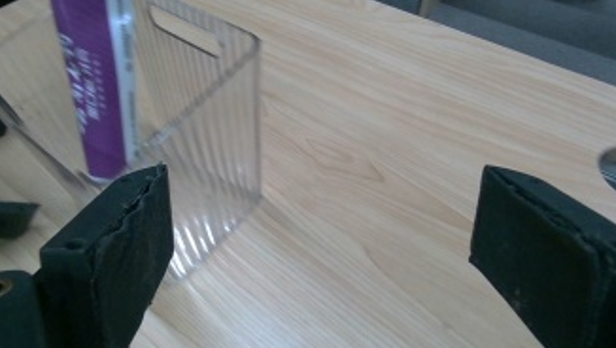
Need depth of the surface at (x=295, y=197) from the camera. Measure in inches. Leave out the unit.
10.4
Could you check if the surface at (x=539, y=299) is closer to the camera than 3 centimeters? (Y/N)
N
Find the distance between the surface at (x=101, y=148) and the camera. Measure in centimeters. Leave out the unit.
22.3
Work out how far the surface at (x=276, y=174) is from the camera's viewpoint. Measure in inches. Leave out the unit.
10.9
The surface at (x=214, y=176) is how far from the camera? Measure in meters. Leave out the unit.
0.201
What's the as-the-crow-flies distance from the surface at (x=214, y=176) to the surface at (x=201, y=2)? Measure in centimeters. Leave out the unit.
27.2
